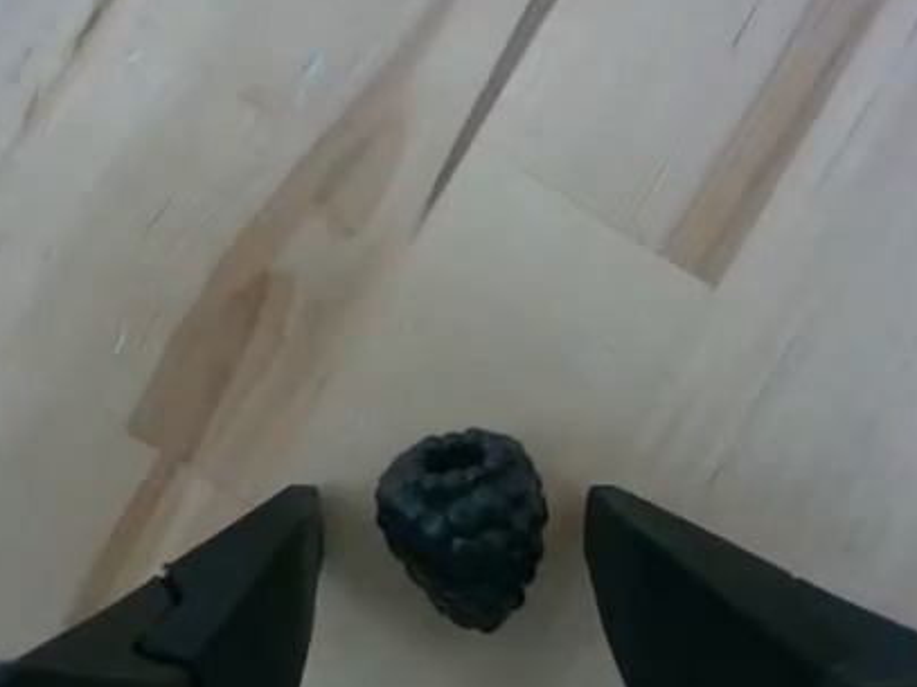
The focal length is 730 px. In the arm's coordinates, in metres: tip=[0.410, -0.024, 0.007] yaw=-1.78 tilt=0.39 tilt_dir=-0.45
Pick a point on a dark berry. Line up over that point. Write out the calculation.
Dark berry: pixel (458, 492)
Going straight down, the gripper lands at: (454, 514)
Error right in the image ≈ -0.002 m
Error up in the image ≈ 0.006 m
Image right, in the arm's axes = (cos(yaw), sin(yaw)) = (cos(-1.78), sin(-1.78)) = (-0.208, -0.978)
Image up, in the arm's axes = (-sin(yaw), cos(yaw)) = (0.978, -0.208)
Move = error right × image right + error up × image up = -0.002 × (-0.208, -0.978) + 0.006 × (0.978, -0.208) = (0.006, 0.001) m
Goal = tip + move = (0.410, -0.024) + (0.006, 0.001) = (0.416, -0.023) m
Distance to move = √(0.006² + 0.001²) = 0.006 m
Lined up before the move (within 0.02 m)? 0.006 < 0.02, so yes
